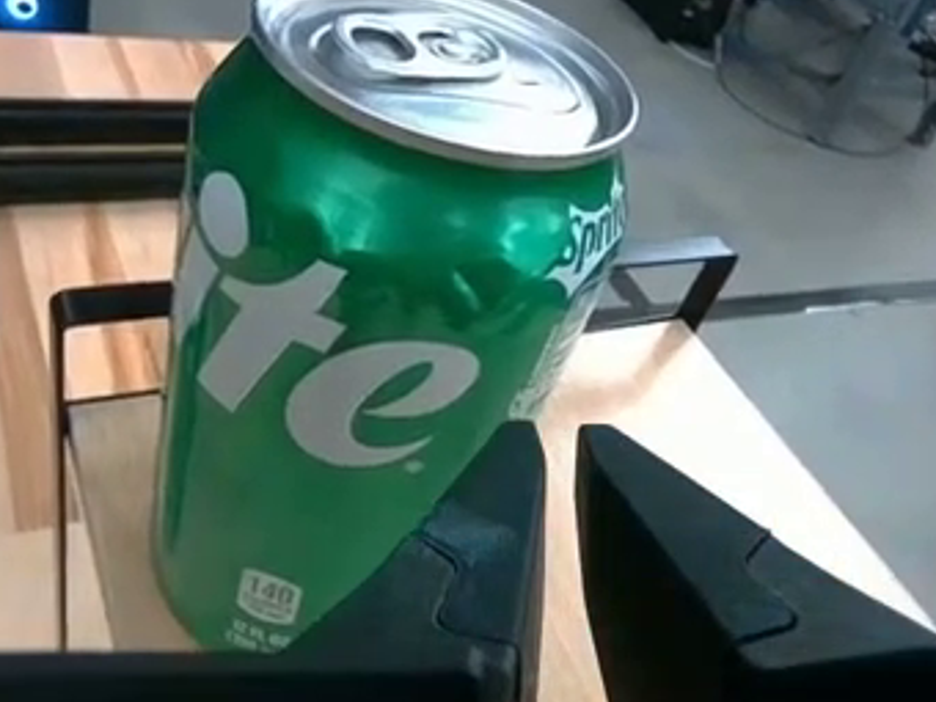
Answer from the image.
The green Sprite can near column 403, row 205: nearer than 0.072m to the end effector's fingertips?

Yep

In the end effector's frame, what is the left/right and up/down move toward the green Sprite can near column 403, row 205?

Left by 0.023m; up by 0.030m

